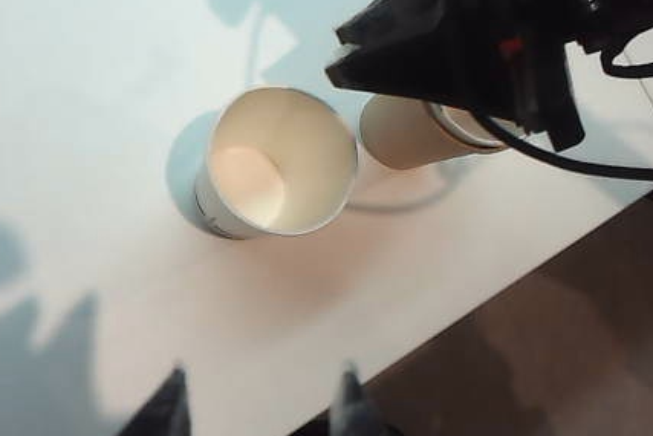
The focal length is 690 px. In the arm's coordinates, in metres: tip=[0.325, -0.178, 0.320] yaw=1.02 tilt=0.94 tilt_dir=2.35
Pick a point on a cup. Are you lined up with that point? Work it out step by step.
Cup: at (407, 133)
Where the gripper would land if lowered vertically: (121, 402)
Offset right in the picture ≈ 0.130 m
Offset up in the picture ≈ 0.142 m
Picture right, in the arm's axes = (cos(yaw), sin(yaw)) = (cos(1.02), sin(1.02)) = (0.523, 0.852)
Picture up, in the arm's axes = (-sin(yaw), cos(yaw)) = (-0.852, 0.523)
Move = offset right × picture right + offset up × picture up = 0.130 × (0.523, 0.852) + 0.142 × (-0.852, 0.523) = (-0.053, 0.185) m
Goal = tip + move = (0.325, -0.178) + (-0.053, 0.185) = (0.272, 0.007) m
Length of the move = √((-0.053)² + 0.185²) = 0.192 m
Lined up (within 0.02 m)? 0.192 ≥ 0.02, so no
